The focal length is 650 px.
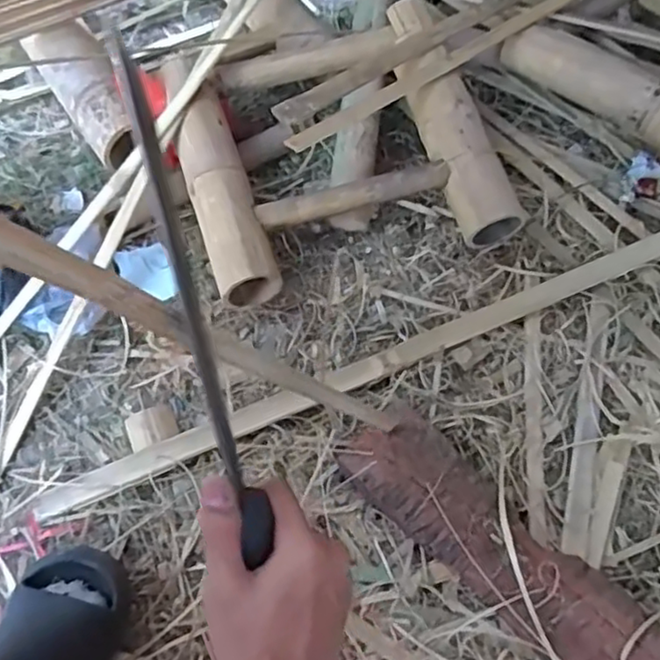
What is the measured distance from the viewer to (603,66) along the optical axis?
0.92 meters

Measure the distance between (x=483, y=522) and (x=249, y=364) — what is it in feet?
1.33

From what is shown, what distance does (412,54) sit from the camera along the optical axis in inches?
35.97

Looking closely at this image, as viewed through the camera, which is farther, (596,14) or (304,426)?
(596,14)

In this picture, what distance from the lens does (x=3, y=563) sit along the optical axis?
2.435ft

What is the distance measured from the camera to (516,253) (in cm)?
94.6

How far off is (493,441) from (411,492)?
137 millimetres

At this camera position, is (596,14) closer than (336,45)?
No

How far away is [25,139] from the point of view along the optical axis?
104.4 centimetres

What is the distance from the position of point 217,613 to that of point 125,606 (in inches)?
17.59

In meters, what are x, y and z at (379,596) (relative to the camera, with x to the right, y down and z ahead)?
(0.056, 0.300, 0.734)

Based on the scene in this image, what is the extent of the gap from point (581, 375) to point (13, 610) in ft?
2.39

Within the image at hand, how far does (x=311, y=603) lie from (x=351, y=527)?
1.407 feet

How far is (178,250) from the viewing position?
13.43 inches

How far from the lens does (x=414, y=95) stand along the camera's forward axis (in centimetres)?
89.4

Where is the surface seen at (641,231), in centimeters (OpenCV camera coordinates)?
(45.5, -14.4, 95.2)

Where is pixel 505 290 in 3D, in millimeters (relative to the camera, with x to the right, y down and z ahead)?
(246, -56, 911)

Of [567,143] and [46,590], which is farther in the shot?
[567,143]

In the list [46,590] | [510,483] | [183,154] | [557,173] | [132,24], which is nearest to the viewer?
[46,590]

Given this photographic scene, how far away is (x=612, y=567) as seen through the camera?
2.471 feet

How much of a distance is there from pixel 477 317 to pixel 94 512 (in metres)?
0.55

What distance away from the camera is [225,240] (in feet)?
2.74

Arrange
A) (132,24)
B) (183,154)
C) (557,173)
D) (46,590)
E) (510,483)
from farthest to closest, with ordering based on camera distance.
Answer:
(132,24), (557,173), (183,154), (510,483), (46,590)
